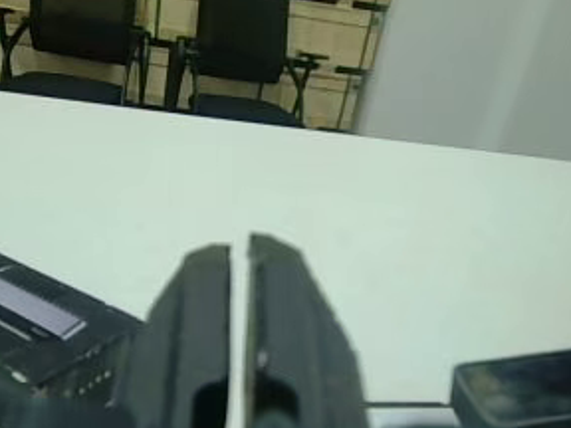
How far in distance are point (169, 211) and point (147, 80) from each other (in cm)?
281.4

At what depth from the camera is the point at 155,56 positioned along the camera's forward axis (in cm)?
307.7

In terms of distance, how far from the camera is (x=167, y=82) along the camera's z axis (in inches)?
119.34

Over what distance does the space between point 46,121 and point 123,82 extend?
236.5 cm

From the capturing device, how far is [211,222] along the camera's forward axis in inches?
15.64

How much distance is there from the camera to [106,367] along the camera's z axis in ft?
0.646

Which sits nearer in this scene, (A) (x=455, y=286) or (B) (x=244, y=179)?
(A) (x=455, y=286)

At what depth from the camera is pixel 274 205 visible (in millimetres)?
449

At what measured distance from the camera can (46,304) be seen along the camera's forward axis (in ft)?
0.715

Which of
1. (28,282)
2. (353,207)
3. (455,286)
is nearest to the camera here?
(28,282)

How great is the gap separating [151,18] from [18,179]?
2.947 meters

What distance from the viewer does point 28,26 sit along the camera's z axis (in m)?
2.527

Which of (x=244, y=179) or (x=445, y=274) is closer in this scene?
(x=445, y=274)

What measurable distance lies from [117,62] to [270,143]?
2.304 meters

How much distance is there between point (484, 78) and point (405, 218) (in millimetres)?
3059

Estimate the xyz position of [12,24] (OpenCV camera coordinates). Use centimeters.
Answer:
(-118.0, -81.4, 259.2)

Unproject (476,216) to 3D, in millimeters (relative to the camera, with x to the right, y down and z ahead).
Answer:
(157, 4, 502)

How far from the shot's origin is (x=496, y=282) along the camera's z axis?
0.386 metres

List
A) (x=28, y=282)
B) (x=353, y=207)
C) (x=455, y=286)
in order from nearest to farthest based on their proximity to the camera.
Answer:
1. (x=28, y=282)
2. (x=455, y=286)
3. (x=353, y=207)

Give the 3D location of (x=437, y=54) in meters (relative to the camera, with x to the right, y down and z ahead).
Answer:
(0.774, -0.808, 3.270)

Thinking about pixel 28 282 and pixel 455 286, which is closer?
pixel 28 282

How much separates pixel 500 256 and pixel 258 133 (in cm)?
29.4

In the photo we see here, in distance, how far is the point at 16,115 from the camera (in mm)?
547
